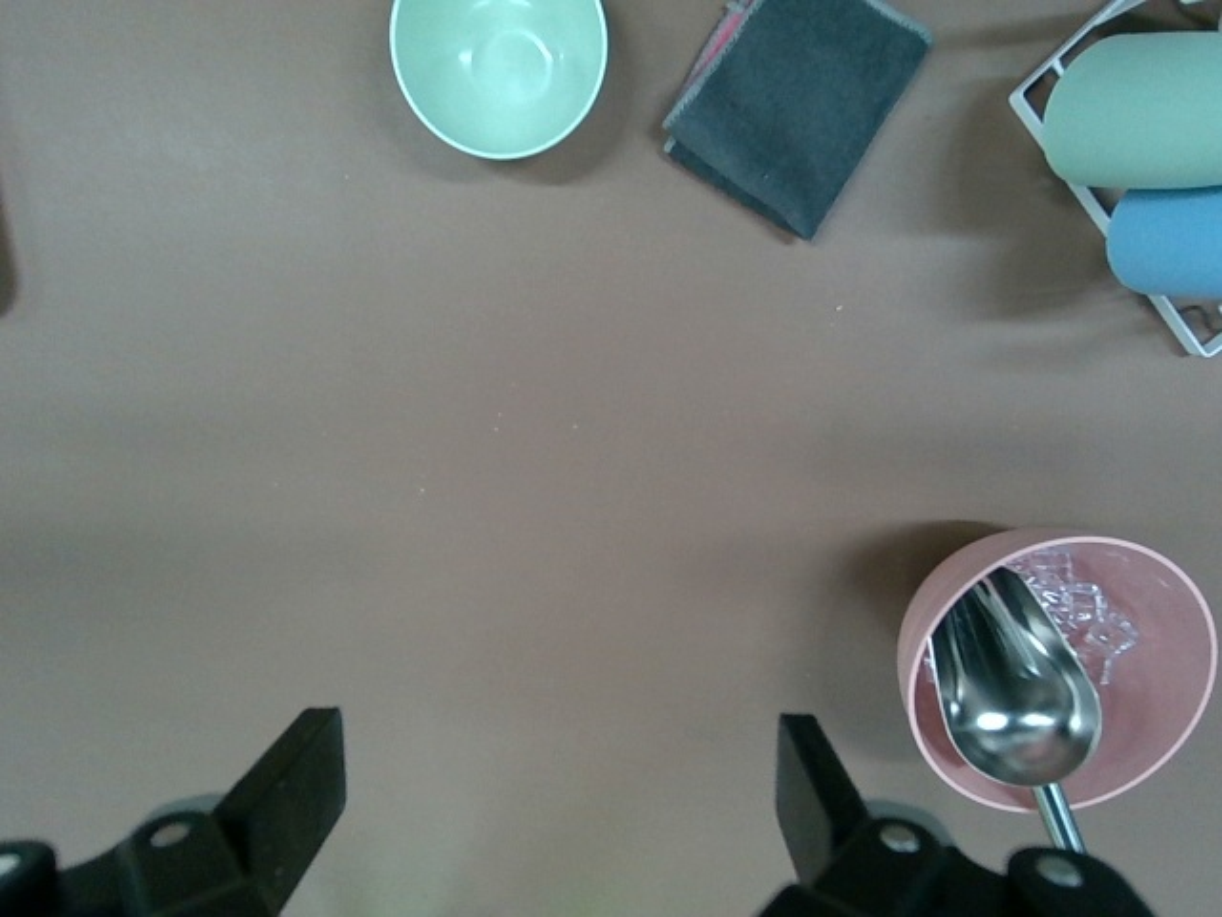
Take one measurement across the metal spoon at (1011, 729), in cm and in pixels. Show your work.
Physical span ≈ 9.5 cm
Edge pixels: (965, 759), (1088, 679)
Span in the image = √((1088 − 965)² + (759 − 679)²) = 147 px
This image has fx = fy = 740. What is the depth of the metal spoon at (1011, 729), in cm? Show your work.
Depth = focal length × physical span ÷ span in the image = 740 × 9.5 ÷ 147 = 47.8 cm
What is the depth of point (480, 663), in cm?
56.3
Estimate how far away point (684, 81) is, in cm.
46.1
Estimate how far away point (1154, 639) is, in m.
0.50
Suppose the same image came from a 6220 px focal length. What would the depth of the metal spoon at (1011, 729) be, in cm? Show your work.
Depth = focal length × physical span ÷ span in the image = 6220 × 9.5 ÷ 147 = 402.0 cm
